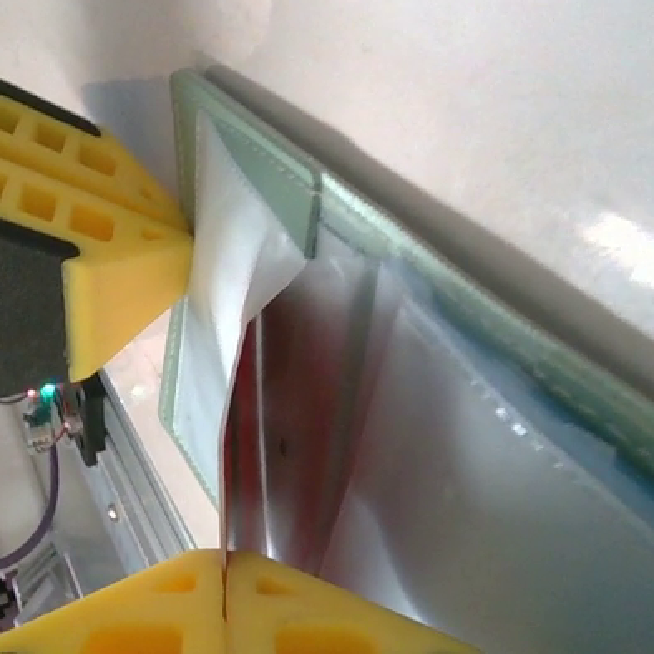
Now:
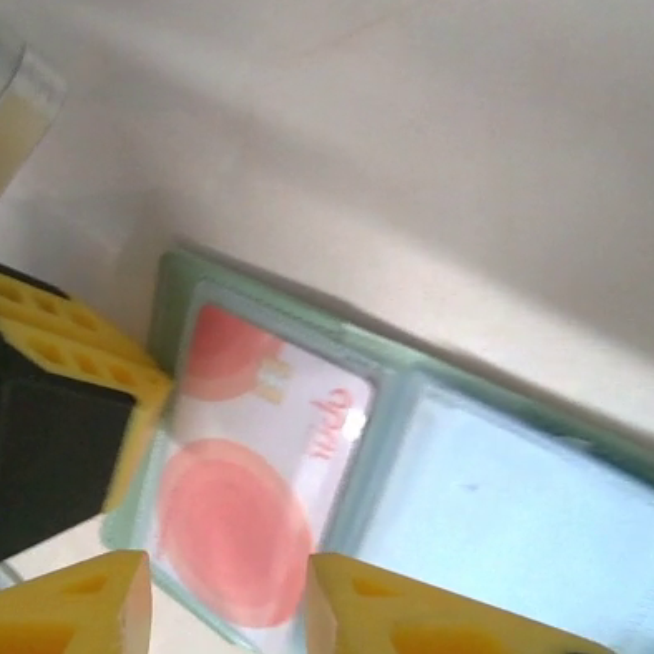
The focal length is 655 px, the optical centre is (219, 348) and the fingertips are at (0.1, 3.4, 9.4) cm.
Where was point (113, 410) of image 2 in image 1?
[33, 259]
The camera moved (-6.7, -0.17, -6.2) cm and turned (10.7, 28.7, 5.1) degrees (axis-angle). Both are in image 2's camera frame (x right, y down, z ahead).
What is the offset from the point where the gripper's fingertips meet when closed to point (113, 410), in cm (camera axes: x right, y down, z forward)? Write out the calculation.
Same point in image 1: (33, 259)
Lens distortion: small
Corrected for the turn = (33, 259) rotated by (-10.7, -28.7, -5.1) degrees = (-428, 416)
Shift in x = -428 − 113 = -541 px
Pixels from centre = -428 − 219 = -647 px
Depth = (focal length × move right − pixels from centre × move ahead) ÷ shift = (655 × (-6.7) − (-647) × (-6.2)) ÷ (-541) = (-4388.5 − 4011.4) ÷ (-541) = -8399.9 ÷ (-541) = 15.5 cm
Right of the camera = (x − centre x) × depth ÷ focal length = (113 − 219) × 15.5 ÷ 655 = -2.5 cm
Down from the camera = (y − centre y) × depth ÷ focal length = (410 − 348) × 15.5 ÷ 655 = 1.5 cm
From the fingertips = (right, down, depth) − fingertips = (-2.5, 1.5, 15.5) − (0.1, 3.4, 9.4) = (-2.6, -1.9, 6.1) cm
Between the fingers? no
